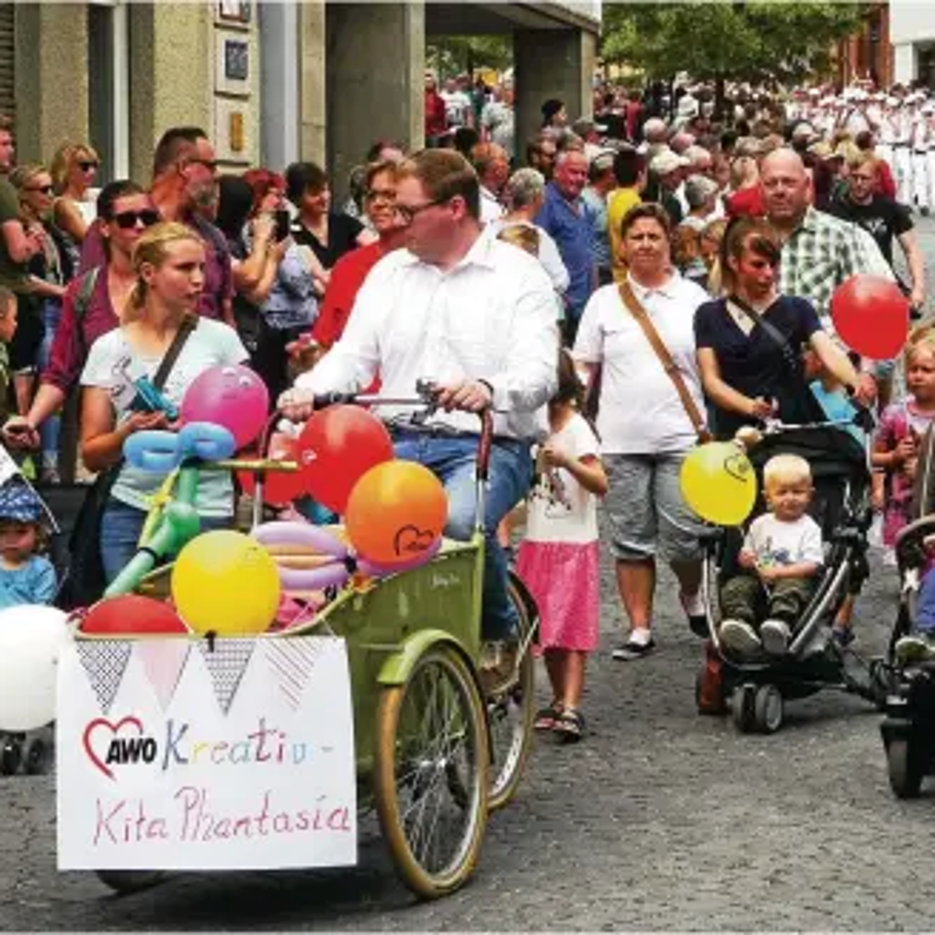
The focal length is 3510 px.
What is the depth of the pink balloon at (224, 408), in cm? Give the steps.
Endpoints: (179, 408), (271, 408)
Physical size ≈ 25.7 cm
Apparent size = 271 - 179 = 92 px
Depth = focal length · physical size / apparent size = 3510 · 25.7 / 92 = 980.5 cm
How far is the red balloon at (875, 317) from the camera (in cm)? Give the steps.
Endpoints: (871, 275), (871, 360)
Physical size ≈ 31.7 cm
Apparent size = 360 - 275 = 85 px
Depth = focal length · physical size / apparent size = 3510 · 31.7 / 85 = 1309.0 cm
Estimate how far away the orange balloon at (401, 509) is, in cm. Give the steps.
Endpoints: (393, 458), (393, 572)
Physical size ≈ 28.3 cm
Apparent size = 572 - 458 = 114 px
Depth = focal length · physical size / apparent size = 3510 · 28.3 / 114 = 871.3 cm
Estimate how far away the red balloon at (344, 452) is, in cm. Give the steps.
Endpoints: (376, 417), (303, 495)
Physical size ≈ 28.2 cm
Apparent size = √((376 - 303)² + (495 - 417)²) = 107 px
Depth = focal length · physical size / apparent size = 3510 · 28.2 / 107 = 925.1 cm
